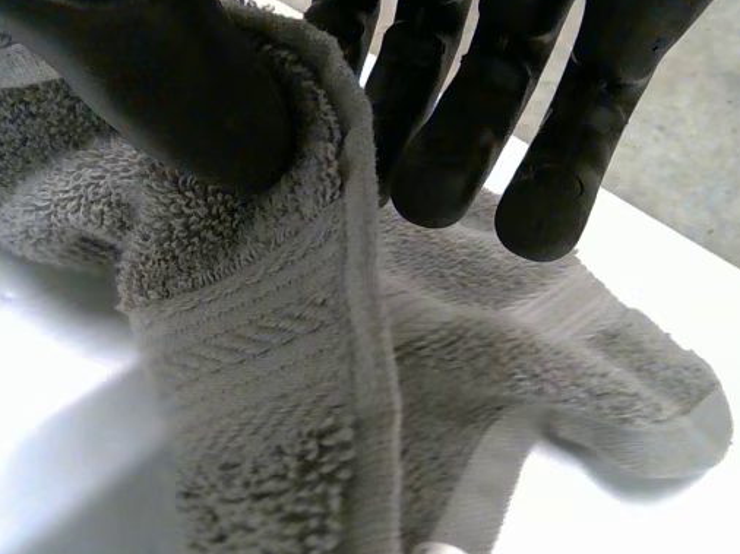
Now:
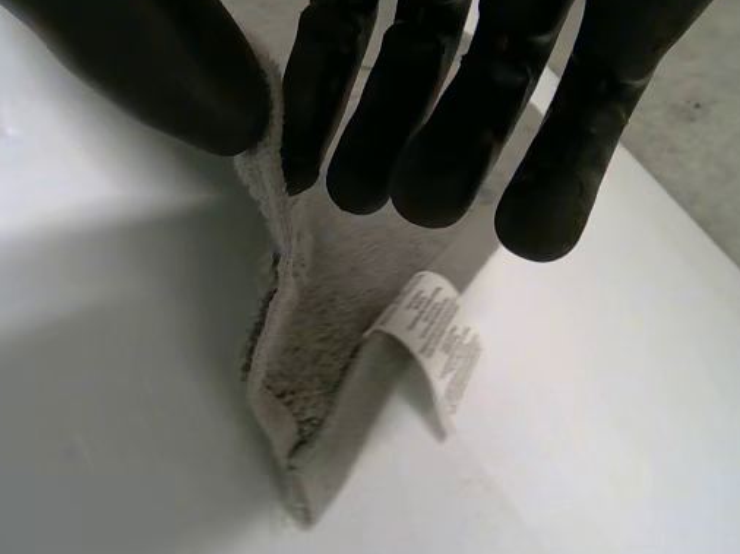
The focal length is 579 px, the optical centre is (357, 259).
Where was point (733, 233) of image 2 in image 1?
[657, 200]
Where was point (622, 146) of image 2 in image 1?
hidden
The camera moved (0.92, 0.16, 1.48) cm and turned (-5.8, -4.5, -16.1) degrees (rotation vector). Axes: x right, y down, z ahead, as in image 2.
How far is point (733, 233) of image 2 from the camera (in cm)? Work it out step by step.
In image 1: (657, 200)
Lens distortion: small
With the camera's turn undone = (657, 200) rotated by (5.8, 4.5, 16.1) degrees = (733, 234)
Shift in y = 234 - 233 = 1 px, too small to triangulate
Depth ≈ 59.1 cm
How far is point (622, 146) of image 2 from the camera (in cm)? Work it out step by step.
In image 1: hidden, so can't triangulate
Depth ≈ 62.6 cm
